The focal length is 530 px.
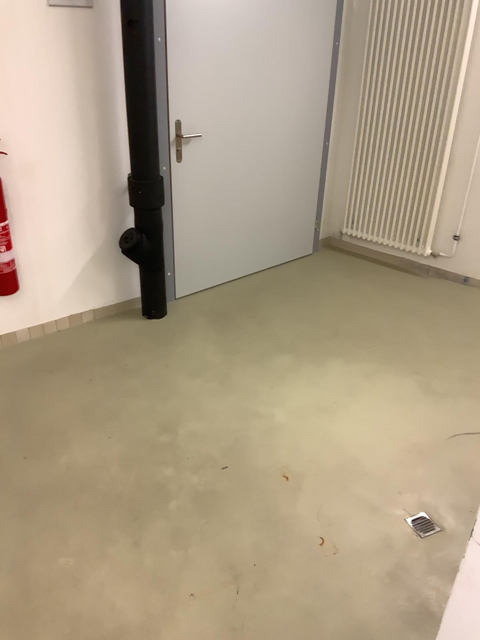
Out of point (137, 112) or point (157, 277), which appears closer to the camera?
point (137, 112)

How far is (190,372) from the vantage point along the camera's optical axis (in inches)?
107

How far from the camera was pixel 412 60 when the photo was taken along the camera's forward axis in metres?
3.44

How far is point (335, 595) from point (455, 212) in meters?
2.81

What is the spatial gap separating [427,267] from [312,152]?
1.18 m

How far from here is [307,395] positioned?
2572 mm

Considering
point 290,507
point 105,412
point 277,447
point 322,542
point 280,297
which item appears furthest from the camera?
point 280,297

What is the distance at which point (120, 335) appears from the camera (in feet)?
9.91

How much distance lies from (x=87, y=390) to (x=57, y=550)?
904 millimetres

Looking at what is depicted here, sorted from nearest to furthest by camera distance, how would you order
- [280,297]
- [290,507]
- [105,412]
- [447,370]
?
[290,507]
[105,412]
[447,370]
[280,297]

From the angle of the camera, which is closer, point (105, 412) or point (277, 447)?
point (277, 447)

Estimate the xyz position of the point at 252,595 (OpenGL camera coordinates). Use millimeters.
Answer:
(41, -863, -1632)

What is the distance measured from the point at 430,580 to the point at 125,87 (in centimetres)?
255

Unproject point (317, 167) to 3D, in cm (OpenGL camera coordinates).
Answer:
(60, 111, -408)

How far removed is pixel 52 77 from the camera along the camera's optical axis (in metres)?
2.55

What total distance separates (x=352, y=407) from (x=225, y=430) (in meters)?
0.62

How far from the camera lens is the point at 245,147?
134 inches

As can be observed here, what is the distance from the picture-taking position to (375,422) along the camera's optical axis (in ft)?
7.87

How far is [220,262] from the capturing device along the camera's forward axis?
3.63 meters

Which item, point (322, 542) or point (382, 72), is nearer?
point (322, 542)

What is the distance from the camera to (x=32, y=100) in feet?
8.28

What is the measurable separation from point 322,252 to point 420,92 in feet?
4.50

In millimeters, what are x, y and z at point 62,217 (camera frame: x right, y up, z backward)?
(-936, 506, -2826)
